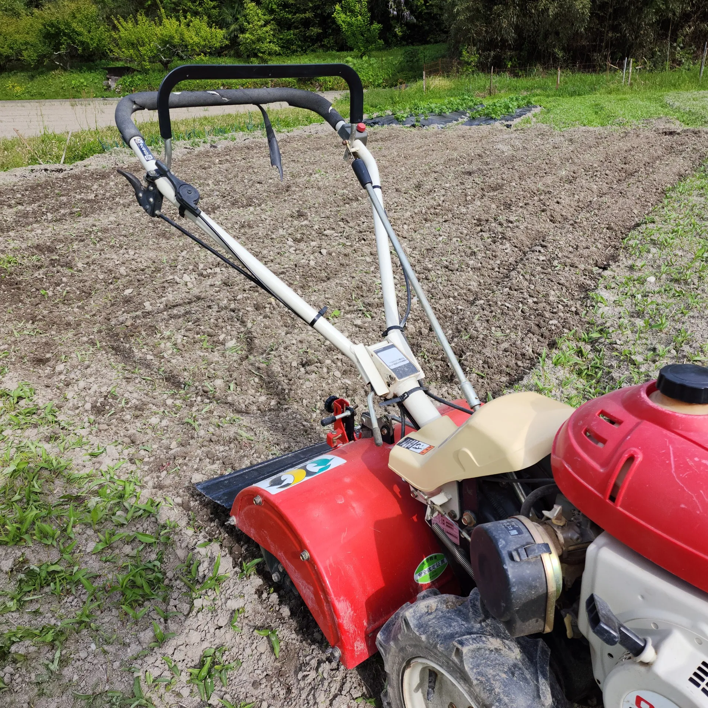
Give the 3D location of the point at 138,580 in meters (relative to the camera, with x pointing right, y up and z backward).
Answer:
(-0.78, -0.82, -2.06)

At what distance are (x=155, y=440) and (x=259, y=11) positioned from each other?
3851 cm

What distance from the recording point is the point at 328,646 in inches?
73.4

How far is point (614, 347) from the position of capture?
3.39 metres

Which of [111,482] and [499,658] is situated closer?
[499,658]

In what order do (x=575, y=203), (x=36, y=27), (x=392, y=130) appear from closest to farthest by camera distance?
1. (x=575, y=203)
2. (x=392, y=130)
3. (x=36, y=27)

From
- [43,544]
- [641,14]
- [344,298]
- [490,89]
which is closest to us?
[43,544]

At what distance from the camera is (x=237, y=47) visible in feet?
125

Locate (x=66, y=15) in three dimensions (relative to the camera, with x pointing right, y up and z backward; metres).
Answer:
(-17.52, 20.67, -34.88)

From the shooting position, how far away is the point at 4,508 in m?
2.35

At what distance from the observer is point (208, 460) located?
2.69 m

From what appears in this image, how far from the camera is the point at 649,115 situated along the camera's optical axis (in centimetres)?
1086

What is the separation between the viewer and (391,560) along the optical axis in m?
1.53

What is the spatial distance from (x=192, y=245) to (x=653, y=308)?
3776 millimetres

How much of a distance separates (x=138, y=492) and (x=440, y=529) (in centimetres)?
151

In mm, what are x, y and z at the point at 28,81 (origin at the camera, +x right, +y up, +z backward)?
(-18279, 15296, -32094)

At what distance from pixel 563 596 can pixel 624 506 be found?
1.21 feet

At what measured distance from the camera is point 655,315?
3666 millimetres

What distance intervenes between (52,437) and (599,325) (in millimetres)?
3214

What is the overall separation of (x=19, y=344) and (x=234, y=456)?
190 cm

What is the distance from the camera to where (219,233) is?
2.01 m

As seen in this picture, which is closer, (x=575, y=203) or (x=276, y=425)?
(x=276, y=425)

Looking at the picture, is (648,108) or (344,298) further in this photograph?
(648,108)
